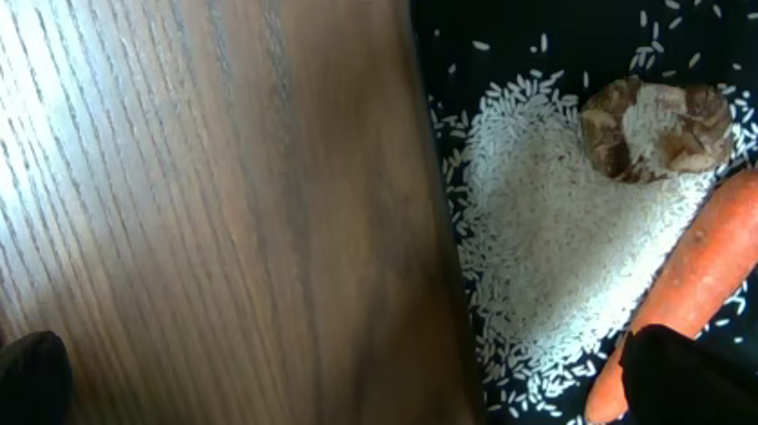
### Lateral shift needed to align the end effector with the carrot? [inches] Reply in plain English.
Best guess: 6.4 inches to the right.

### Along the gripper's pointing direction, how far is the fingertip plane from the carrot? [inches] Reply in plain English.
5.2 inches ahead.

